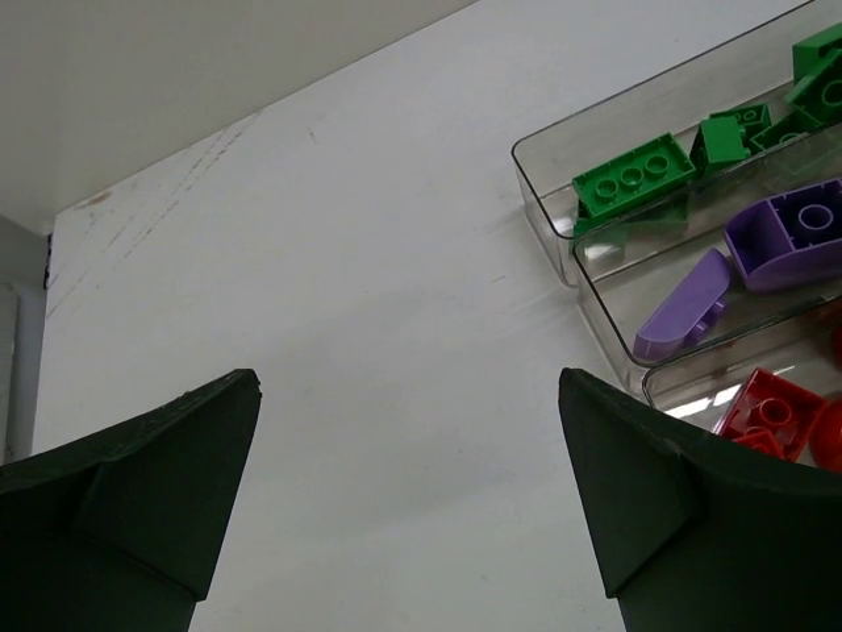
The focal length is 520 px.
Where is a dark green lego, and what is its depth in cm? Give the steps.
Location: (717, 150)
Endpoints: (689, 154), (744, 132)
Size in the image = √((744 - 689)² + (154 - 132)²) = 59 px
Physical size ≈ 3.4 cm
Distance from the camera = focal length · physical size / size in the image = 520 · 3.4 / 59 = 30.0 cm
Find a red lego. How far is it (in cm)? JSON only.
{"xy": [770, 404], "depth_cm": 24.7}
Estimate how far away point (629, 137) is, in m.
0.33
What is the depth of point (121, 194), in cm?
50.6
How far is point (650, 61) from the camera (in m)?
0.37
